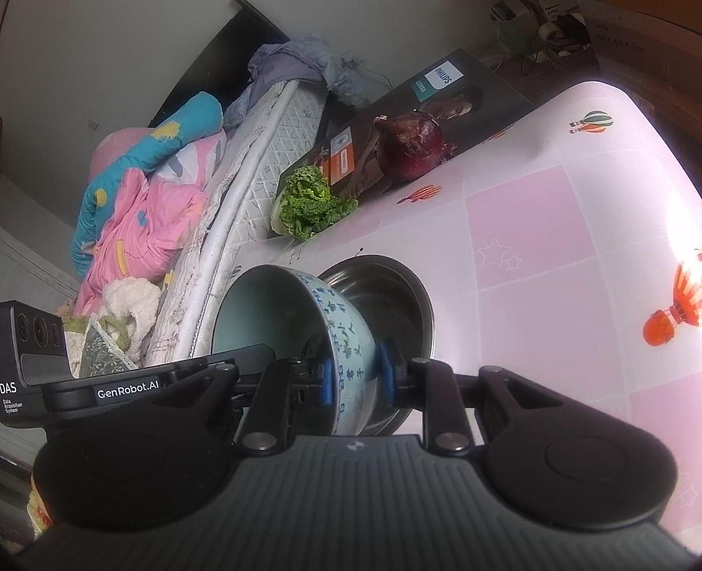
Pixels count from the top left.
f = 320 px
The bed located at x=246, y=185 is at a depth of 83.1 centimetres.
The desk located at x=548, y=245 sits 22.1 centimetres from the camera.
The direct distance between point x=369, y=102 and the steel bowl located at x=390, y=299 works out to 153.1 centimetres.
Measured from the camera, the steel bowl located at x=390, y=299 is 26.4 centimetres away.
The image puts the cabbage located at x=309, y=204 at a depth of 49.6 centimetres.
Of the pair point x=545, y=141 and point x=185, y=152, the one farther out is point x=185, y=152.
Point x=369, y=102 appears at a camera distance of 152.7 centimetres.
